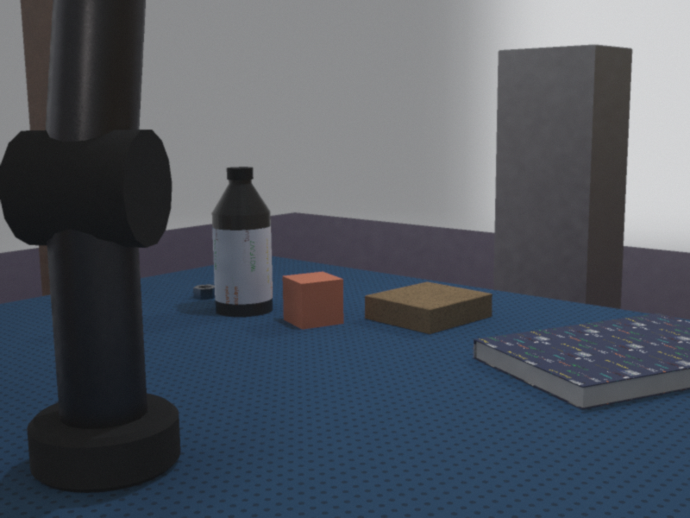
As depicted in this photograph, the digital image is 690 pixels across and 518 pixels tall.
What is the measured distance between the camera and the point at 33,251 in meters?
5.406

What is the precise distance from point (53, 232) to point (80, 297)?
1.67 inches

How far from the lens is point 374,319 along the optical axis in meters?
0.940

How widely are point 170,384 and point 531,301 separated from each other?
47.9 centimetres

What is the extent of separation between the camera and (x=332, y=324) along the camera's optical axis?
925 mm

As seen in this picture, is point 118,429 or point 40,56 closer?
point 118,429

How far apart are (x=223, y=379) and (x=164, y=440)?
0.200m

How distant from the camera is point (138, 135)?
51.3 cm

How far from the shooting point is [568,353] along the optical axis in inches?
29.31

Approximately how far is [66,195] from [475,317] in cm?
53.8

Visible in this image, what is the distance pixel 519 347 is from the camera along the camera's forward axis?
0.765 m

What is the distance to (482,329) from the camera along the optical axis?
902mm

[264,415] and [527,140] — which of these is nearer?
[264,415]

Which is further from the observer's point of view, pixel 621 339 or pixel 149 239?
pixel 621 339

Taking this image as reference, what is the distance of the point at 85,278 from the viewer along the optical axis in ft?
1.705

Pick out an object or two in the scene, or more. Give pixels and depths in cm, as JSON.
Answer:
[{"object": "nut", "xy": [203, 292], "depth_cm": 105.5}, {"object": "bottle", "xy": [241, 249], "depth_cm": 95.2}]

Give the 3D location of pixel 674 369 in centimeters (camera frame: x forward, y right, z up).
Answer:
(69.5, 26.9, -9.0)

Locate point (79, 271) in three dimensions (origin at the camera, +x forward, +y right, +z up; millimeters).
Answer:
(519, -161, -8)
